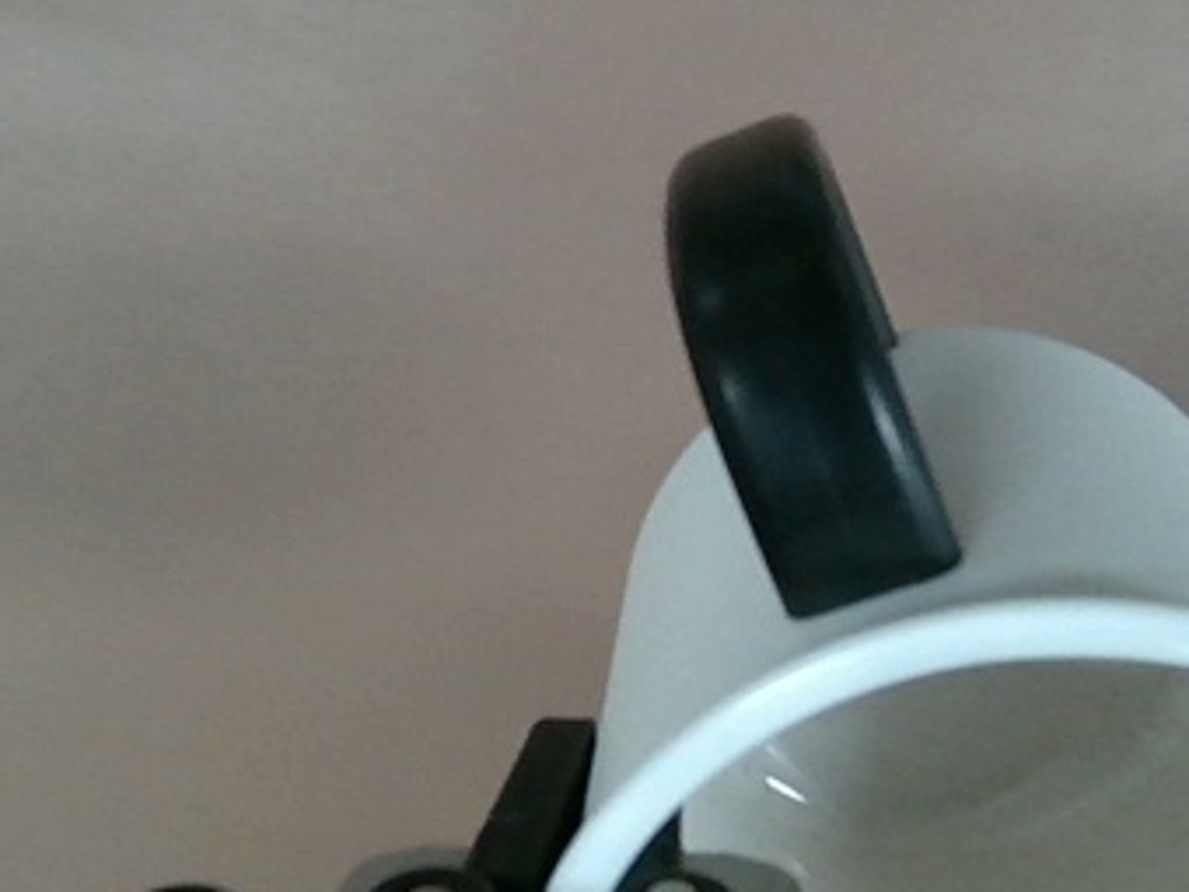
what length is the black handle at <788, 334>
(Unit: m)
0.043 meters
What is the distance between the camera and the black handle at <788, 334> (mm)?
114 millimeters
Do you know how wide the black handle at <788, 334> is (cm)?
1.7 centimeters
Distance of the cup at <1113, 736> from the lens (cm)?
19.9 centimeters
